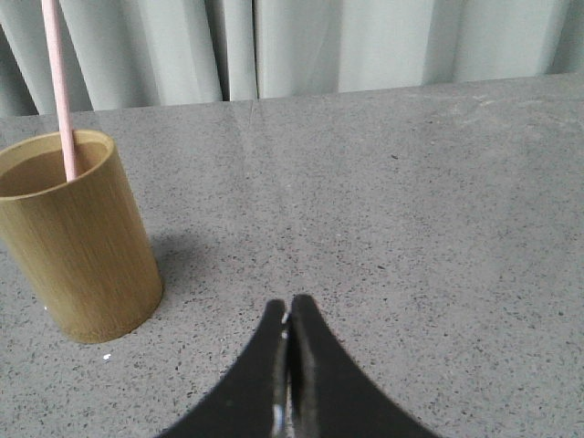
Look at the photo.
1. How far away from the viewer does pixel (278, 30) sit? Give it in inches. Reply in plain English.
The estimated depth of pixel (278, 30) from the camera is 23.4 inches.
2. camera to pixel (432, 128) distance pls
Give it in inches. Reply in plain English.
Relative to the camera, pixel (432, 128) sits at a depth of 21.2 inches.
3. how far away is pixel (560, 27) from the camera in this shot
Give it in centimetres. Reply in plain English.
The distance between the lens and pixel (560, 27) is 60.7 centimetres.
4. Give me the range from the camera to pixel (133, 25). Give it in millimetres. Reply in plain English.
The distance from the camera to pixel (133, 25) is 618 millimetres.
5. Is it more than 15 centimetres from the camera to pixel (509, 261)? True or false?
True
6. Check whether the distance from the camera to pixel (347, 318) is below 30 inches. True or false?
True
